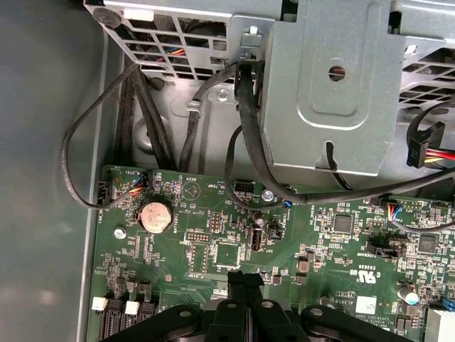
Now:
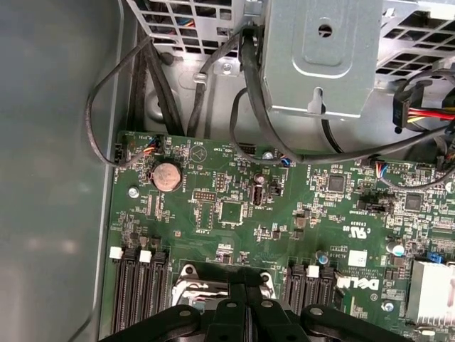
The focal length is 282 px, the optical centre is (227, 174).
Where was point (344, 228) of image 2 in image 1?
[351, 272]
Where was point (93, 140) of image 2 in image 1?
[70, 185]
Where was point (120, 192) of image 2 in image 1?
[105, 232]
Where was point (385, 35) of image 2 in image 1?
[402, 69]
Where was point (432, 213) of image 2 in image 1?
[448, 255]
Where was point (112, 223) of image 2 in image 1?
[96, 266]
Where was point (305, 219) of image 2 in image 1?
[308, 262]
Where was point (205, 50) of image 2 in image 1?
[198, 76]
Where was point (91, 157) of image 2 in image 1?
[70, 199]
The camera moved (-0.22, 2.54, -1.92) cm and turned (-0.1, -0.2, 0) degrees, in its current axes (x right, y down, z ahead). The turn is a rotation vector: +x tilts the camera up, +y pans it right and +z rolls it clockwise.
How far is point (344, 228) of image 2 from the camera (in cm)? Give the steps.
Match in image 1: (351, 272)
Lens distortion: small
With the camera's turn undone = (351, 272) rotated by (0.1, 0.2, 0) degrees = (352, 272)
Parallax in y = 272 − 228 = 44 px
Pixels from centre = 272 − 174 = 98 px
Depth = (focal length × move down − pixels from centre × move ahead) / parallax = (282 × 2.54 − 98 × (-1.92)) / 44 = (716.28 − (-188.16)) / 44 = 904.44 / 44 = 20.6 cm
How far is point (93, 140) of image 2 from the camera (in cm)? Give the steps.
Match in image 1: (70, 185)
Lens distortion: small
With the camera's turn undone = (70, 185) rotated by (0.1, 0.2, 0) degrees = (71, 184)
Parallax in y = 184 − 140 = 44 px
Pixels from centre = 184 − 174 = 10 px
Depth = (focal length × move down − pixels from centre × move ahead) / parallax = (282 × 2.54 − 10 × (-1.92)) / 44 = (716.28 − (-19.2)) / 44 = 735.48 / 44 = 16.7 cm
